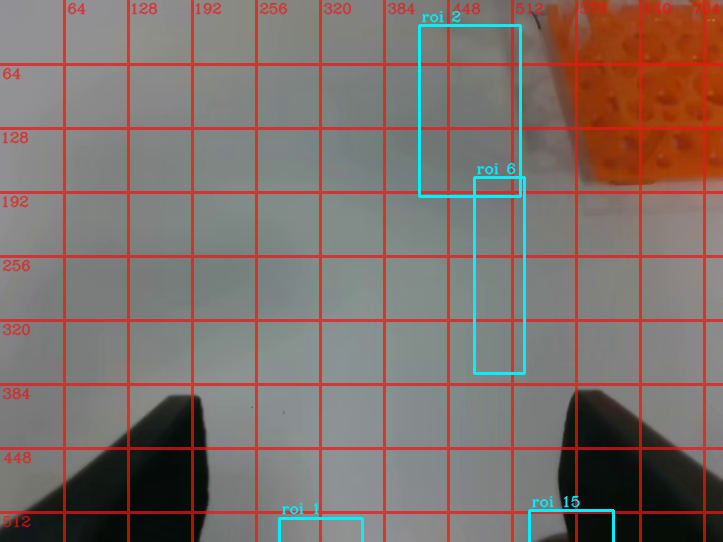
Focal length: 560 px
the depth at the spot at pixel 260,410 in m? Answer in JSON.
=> {"result_m": 0.298}
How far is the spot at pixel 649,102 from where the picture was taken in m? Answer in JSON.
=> {"result_m": 0.385}
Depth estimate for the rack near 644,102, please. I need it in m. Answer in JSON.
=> {"result_m": 0.384}
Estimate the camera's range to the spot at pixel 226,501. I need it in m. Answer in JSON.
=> {"result_m": 0.276}
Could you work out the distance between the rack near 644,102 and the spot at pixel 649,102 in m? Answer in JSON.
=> {"result_m": 0.003}
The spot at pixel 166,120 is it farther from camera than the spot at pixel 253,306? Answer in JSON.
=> {"result": true}
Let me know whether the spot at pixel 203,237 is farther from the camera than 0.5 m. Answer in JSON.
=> {"result": false}
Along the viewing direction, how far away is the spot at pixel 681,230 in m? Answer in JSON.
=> {"result_m": 0.361}
